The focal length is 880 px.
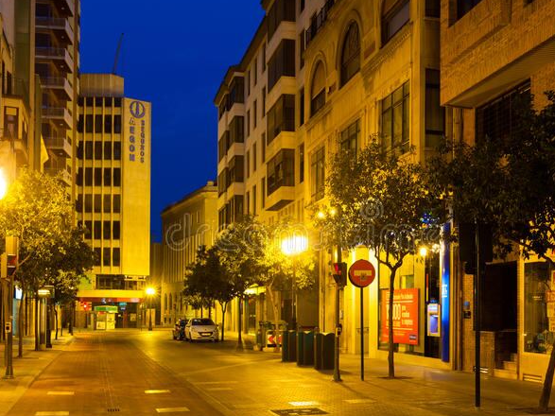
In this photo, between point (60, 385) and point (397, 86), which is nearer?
point (60, 385)

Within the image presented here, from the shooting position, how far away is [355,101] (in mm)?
34806

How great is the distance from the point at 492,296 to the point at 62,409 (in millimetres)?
12153

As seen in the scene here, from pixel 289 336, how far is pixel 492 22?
12388 mm

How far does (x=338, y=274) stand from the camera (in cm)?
2199

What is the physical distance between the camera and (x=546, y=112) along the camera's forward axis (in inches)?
560

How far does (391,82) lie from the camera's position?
99.7 ft

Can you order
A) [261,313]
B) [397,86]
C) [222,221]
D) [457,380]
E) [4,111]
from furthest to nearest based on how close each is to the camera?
1. [222,221]
2. [261,313]
3. [4,111]
4. [397,86]
5. [457,380]

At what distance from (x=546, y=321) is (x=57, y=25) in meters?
66.8

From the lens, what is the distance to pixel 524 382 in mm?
20808

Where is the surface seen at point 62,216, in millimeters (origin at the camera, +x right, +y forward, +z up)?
(-7732, 32022, -293)

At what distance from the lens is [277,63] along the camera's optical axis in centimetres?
5202

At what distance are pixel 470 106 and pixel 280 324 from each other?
75.1 ft

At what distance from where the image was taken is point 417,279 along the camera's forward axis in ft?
93.5

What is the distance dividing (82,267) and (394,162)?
20.7m

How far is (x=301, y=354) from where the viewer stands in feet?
88.4

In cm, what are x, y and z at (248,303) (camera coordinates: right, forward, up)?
(-215, 6451, -704)

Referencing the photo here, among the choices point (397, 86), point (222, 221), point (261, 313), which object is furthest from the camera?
point (222, 221)

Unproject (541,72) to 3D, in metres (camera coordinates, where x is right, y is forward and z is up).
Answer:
(6.30, 20.84, 3.24)

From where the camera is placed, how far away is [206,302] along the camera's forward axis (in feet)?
193

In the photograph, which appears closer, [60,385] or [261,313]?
[60,385]

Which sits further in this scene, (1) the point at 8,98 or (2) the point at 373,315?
(1) the point at 8,98

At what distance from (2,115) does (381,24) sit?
76.4 feet
